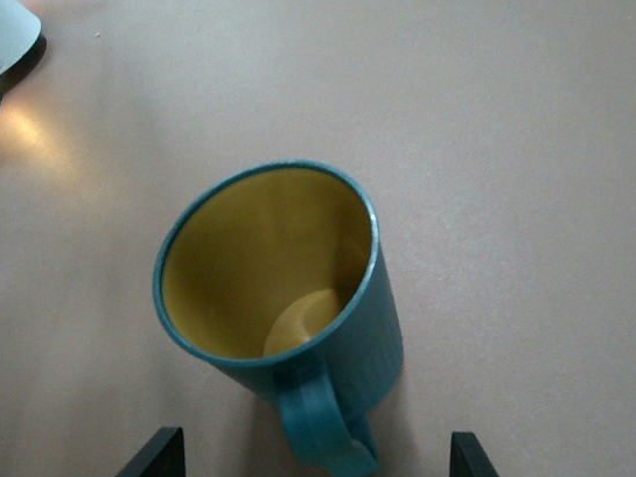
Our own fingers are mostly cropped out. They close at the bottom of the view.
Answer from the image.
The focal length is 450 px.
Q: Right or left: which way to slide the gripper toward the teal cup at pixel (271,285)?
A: Left.
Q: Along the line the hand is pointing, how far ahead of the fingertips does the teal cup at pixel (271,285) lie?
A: 6.9 cm.
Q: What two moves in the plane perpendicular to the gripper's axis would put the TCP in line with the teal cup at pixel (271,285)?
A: 2.8 cm to the left; 5.6 cm up.
